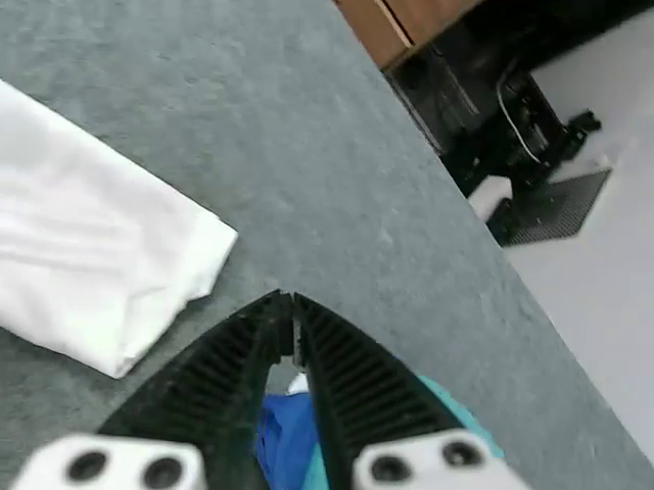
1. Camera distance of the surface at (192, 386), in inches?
3.7 in
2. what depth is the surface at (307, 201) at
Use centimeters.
39.1 cm
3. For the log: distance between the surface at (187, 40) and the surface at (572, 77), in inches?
49.2 in
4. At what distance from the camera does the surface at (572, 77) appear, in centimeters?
128.2 cm
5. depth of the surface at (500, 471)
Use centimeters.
7.3 cm
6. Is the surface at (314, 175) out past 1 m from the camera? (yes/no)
no
